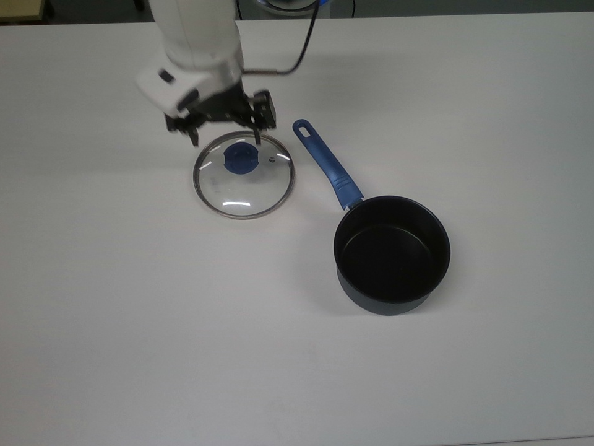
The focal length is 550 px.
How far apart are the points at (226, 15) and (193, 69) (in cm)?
7.8
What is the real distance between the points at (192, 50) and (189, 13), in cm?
5.7
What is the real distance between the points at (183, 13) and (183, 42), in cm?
4.4
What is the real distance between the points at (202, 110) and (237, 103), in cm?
4.6
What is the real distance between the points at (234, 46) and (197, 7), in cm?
8.8
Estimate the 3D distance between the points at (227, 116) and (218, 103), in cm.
5.4
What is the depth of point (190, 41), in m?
0.59
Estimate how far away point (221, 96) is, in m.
0.69
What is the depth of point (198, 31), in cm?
57.7
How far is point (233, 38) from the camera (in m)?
0.63
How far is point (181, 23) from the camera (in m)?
0.57
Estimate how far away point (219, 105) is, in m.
0.70
